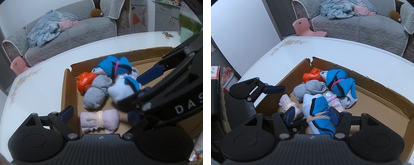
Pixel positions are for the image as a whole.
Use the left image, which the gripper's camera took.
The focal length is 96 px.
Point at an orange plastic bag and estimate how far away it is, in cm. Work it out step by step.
Position in the image: (85, 81)
Edges: (77, 88), (93, 72)
Apparent span = sqrt((93 - 77)^2 + (88 - 72)^2) = 23 px
Physical span: about 4.8 cm
Distance from the camera = focal length * physical span / apparent span = 96 * 4.8 / 23 = 20.0 cm
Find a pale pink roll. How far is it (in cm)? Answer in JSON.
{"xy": [100, 120], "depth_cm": 14.5}
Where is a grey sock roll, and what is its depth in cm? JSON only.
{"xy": [96, 91], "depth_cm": 16.9}
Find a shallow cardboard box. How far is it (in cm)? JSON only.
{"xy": [69, 88], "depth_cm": 19.0}
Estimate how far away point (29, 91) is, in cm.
26.9
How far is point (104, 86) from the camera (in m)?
0.174
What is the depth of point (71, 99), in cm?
18.1
